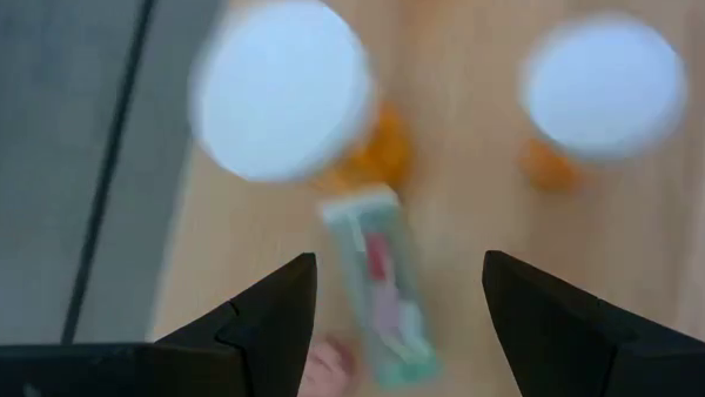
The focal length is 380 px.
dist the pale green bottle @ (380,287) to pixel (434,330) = 2.4 centimetres
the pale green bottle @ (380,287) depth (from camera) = 13.7 centimetres
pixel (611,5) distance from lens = 12.1 centimetres
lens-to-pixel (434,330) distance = 13.0 centimetres
